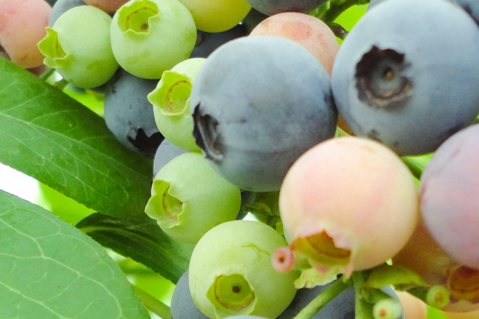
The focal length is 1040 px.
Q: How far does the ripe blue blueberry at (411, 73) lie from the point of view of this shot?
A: roughly 0.092 meters
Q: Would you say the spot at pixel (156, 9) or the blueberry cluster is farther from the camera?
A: the spot at pixel (156, 9)
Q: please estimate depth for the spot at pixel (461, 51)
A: roughly 0.093 meters
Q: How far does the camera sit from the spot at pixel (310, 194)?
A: roughly 0.090 meters
